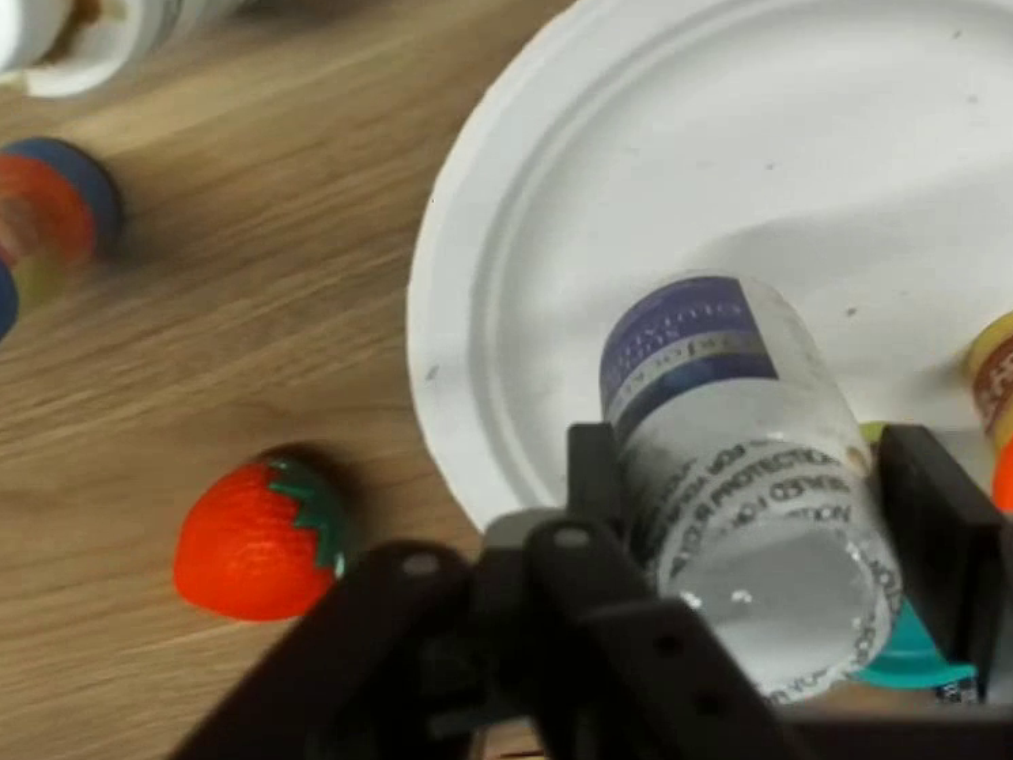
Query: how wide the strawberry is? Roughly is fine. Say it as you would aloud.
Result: four centimetres
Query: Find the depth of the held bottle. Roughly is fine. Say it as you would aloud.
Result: fifteen centimetres
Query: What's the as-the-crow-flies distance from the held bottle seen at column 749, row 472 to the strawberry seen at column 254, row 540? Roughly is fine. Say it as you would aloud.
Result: sixteen centimetres
